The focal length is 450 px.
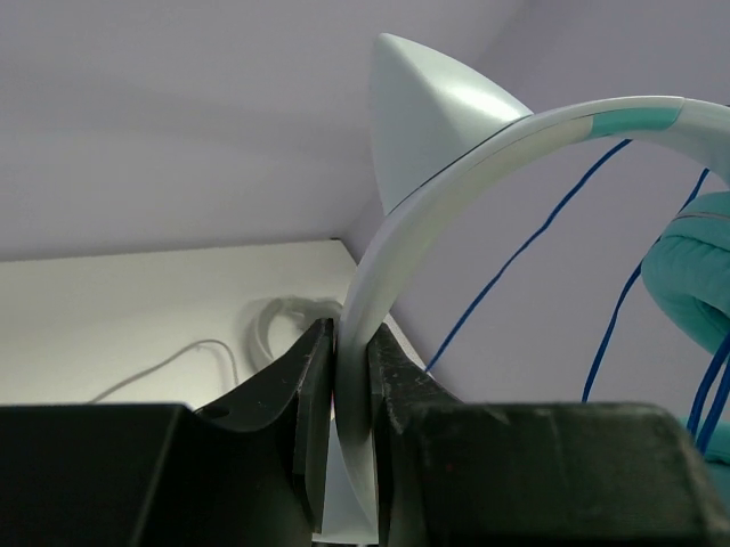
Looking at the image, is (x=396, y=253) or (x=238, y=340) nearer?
(x=396, y=253)

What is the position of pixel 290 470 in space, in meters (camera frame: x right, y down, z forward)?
(-0.012, 0.030, 0.070)

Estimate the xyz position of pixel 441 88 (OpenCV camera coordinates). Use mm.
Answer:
(19, -50, 116)

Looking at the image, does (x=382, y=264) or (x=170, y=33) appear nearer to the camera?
(x=382, y=264)

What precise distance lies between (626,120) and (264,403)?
117 millimetres

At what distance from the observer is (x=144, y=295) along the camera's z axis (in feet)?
2.189

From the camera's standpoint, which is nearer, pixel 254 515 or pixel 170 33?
pixel 254 515

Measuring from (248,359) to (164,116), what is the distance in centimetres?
36.7

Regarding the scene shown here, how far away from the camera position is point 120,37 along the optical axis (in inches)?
17.45

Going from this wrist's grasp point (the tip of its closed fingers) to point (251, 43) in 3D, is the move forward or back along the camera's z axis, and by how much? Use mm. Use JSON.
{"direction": "forward", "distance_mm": 381}

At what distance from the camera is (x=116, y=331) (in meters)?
0.608

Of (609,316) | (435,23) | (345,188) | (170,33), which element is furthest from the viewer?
(345,188)

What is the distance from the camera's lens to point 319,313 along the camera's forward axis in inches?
30.52

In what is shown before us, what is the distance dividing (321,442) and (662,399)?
771 mm

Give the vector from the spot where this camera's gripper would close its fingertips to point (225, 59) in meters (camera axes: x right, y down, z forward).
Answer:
(-0.165, -0.279, 0.379)

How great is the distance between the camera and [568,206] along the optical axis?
0.750 m

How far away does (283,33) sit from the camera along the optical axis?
0.543m

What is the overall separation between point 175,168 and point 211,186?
0.076 metres

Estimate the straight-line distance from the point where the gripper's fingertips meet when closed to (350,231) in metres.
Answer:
0.922

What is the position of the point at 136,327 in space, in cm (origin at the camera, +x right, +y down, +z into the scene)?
(-32.8, 6.7, 62.7)

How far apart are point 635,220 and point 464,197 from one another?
69.6cm

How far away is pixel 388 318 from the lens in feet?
3.204

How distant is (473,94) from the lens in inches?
4.64

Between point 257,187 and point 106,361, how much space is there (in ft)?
1.162

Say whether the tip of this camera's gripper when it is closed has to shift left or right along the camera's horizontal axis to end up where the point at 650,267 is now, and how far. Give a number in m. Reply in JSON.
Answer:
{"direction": "right", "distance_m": 0.101}

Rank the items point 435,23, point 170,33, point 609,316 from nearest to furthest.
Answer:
1. point 170,33
2. point 435,23
3. point 609,316

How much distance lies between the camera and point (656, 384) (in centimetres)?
69.7
